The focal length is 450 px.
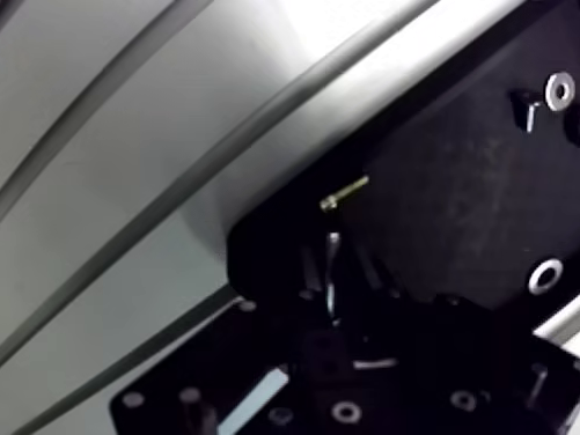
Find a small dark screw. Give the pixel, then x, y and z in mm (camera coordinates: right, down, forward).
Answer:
[525, 109], at (97, -44, 161)

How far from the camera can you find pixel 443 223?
0.616ft

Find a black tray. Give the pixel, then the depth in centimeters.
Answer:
(459,197), 18.2 centimeters

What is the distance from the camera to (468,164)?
0.576 ft

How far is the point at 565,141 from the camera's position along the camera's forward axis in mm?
176

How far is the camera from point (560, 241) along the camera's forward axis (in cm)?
20.4

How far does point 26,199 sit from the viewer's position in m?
0.160

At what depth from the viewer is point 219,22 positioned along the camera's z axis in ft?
0.462

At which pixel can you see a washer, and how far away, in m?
[560,88], 0.164 m

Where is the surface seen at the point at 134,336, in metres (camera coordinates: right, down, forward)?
(-0.075, 0.058, 0.202)

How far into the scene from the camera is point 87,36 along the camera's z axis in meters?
0.135

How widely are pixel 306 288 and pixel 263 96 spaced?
69 millimetres

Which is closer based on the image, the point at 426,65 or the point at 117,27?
the point at 117,27

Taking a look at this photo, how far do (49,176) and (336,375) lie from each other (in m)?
0.133

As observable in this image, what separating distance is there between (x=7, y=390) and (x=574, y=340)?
0.363 m

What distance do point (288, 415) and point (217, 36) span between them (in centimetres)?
12.1

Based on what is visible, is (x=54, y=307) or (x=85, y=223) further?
(x=54, y=307)

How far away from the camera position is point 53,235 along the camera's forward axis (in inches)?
6.68

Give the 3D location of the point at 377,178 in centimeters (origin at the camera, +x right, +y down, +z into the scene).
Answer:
(3.5, -1.5, 17.3)

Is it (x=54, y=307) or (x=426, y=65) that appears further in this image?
(x=54, y=307)
